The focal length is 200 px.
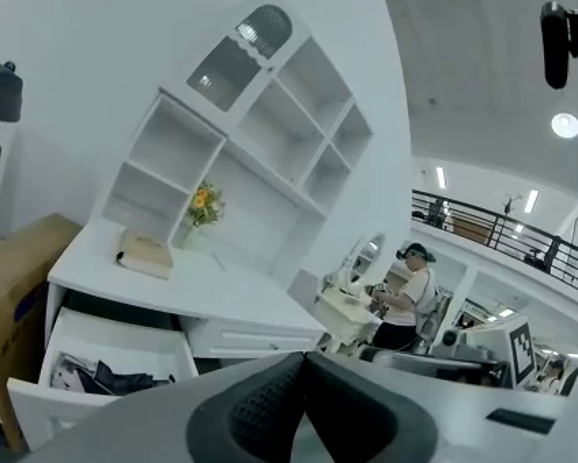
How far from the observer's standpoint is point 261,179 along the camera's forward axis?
118.5cm

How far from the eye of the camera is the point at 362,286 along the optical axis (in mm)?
2299

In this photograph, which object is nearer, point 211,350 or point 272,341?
point 211,350

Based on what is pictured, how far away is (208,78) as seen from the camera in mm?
646

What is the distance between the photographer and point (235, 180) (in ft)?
3.590

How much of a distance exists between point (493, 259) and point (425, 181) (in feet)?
10.287

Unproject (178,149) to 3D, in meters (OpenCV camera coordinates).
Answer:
(-0.502, -0.382, 0.866)

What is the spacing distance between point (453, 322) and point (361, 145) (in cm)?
435.5

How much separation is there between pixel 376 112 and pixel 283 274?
60.71 inches

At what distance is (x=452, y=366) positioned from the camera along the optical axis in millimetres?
117

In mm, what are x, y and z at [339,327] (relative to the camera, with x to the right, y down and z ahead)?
(419, 804, 1569)

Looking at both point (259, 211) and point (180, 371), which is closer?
point (180, 371)

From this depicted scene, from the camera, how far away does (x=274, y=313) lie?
0.785 meters

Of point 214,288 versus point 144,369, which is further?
point 214,288

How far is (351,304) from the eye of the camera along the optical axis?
6.452 feet

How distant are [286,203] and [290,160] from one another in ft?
0.962

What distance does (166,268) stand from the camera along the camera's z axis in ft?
1.847
